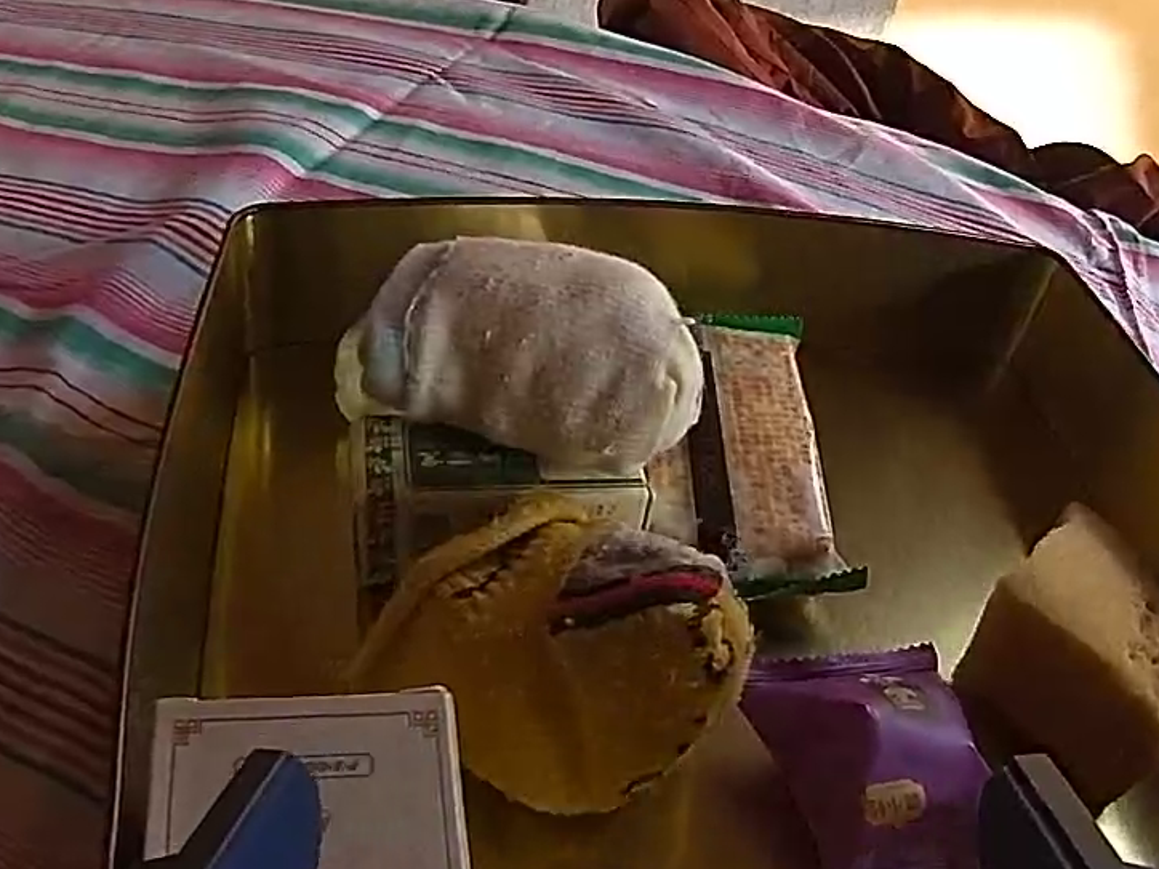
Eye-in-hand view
(1) From the camera's viewpoint, on which side of the wrapped bar is the yellow rolled sock seen at (589, 652) not located: left or right?
Solution: Right.
(2) Would choosing the wrapped bar be an error if the request was for whichever of the wrapped bar and the white rolled sock seen at (524, 348) is further left in the image?
Solution: Yes.
(3) Flicking between left and right images of a stereo camera here, which would appear to jump less: the wrapped bar or the yellow rolled sock seen at (589, 652)?
Solution: The wrapped bar.
(4) Suppose someone pokes the gold tin seen at (202, 492) so it slides right in the picture; does it go away from the centre or toward the centre of the frame?
Solution: Toward the centre.
